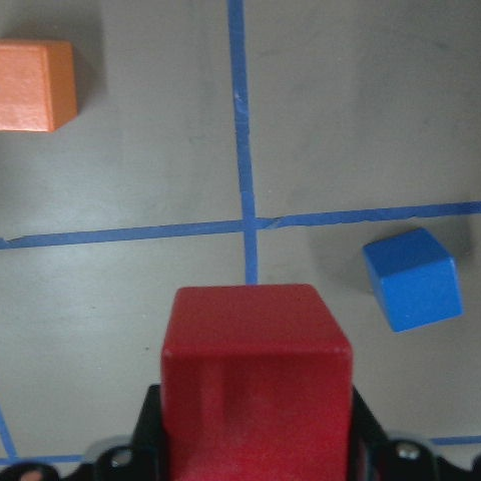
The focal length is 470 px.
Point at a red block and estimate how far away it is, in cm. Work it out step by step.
Position in the image: (257, 356)
Edges: (161, 382), (351, 382)
Size in pixels = 351 - 161 = 190 px
Real size ≈ 5.0 cm
Distance = focal length · real size / size in pixels = 470 · 5.0 / 190 = 12.4 cm
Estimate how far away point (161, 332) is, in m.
0.40
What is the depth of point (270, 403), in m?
0.12
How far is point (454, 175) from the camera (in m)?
0.33
